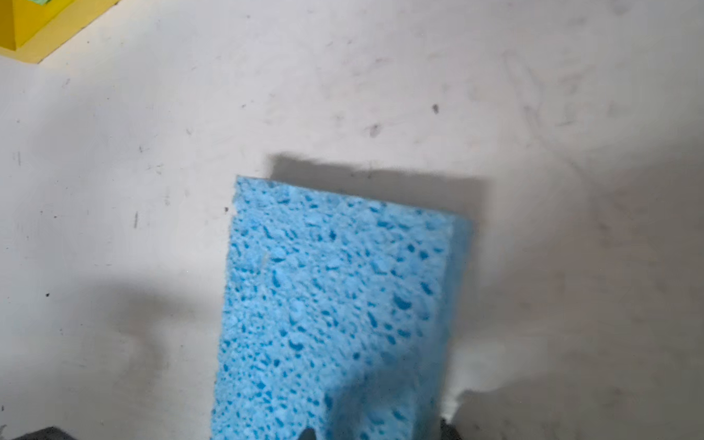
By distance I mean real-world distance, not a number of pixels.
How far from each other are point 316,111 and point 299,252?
45 mm

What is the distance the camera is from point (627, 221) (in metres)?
0.072

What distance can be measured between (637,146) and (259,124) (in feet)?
0.373

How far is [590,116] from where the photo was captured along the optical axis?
7.7 cm

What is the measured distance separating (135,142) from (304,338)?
0.135 metres

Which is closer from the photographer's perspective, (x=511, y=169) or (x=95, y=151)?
(x=511, y=169)

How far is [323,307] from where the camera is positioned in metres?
0.101

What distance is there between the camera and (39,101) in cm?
24.7

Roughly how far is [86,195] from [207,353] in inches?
4.88

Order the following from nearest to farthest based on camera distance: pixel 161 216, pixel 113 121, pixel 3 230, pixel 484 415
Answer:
pixel 484 415 → pixel 161 216 → pixel 113 121 → pixel 3 230

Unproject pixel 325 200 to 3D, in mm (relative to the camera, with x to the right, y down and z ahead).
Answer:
(-7, -5, 101)

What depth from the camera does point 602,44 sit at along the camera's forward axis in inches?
2.98

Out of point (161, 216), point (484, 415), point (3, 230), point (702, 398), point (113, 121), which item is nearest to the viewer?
point (702, 398)

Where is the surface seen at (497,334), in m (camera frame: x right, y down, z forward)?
(0.038, 0.028, 0.087)

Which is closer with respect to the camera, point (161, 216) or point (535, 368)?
point (535, 368)

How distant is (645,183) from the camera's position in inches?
2.78

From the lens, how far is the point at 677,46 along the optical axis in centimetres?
6.9

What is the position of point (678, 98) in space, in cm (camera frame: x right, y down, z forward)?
(6.6, -2.3, 6.8)

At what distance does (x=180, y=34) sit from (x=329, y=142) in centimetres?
9.5

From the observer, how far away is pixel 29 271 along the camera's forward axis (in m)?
0.258

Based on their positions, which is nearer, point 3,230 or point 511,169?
point 511,169

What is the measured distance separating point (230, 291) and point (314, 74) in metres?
0.073

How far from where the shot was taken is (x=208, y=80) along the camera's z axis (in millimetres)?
150
